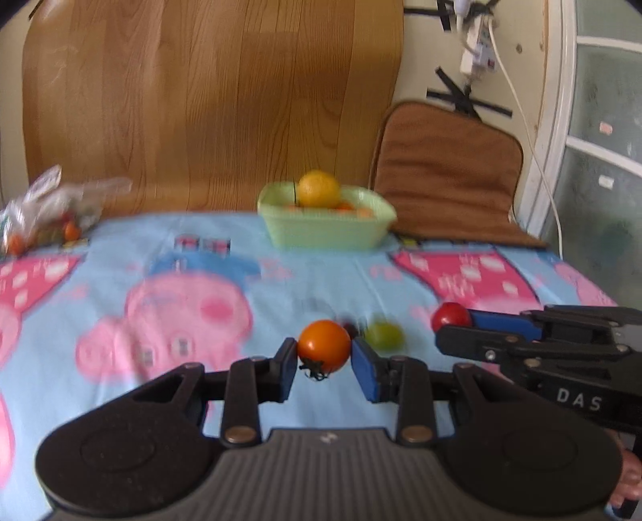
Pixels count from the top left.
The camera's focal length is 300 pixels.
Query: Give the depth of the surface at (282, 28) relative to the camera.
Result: Approximately 0.359 meters.
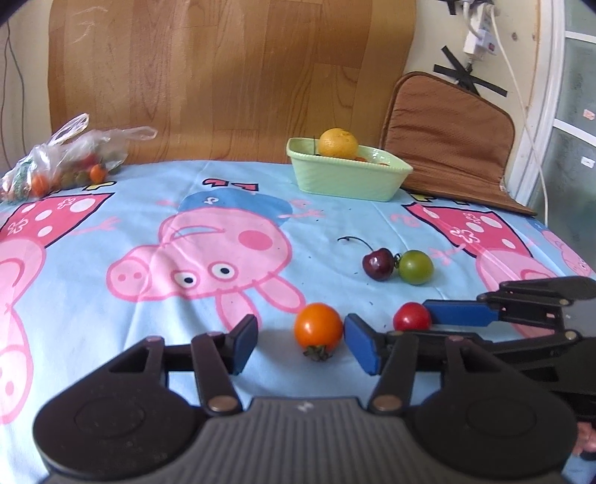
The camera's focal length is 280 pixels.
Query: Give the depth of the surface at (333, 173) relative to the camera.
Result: Approximately 0.339 meters.
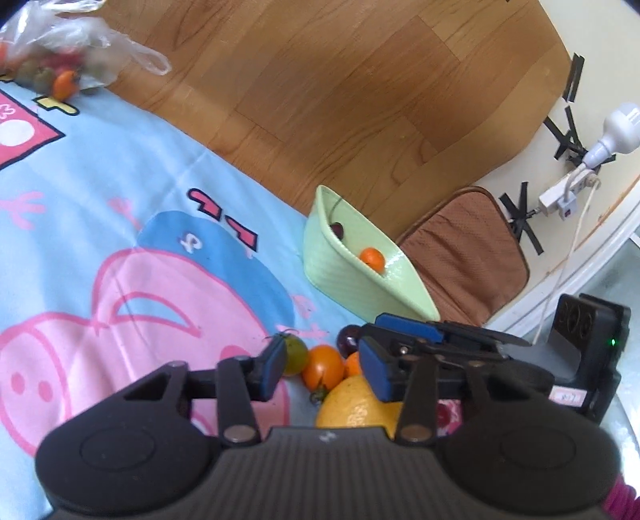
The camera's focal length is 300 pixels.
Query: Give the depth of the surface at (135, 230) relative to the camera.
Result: Approximately 0.166 meters.
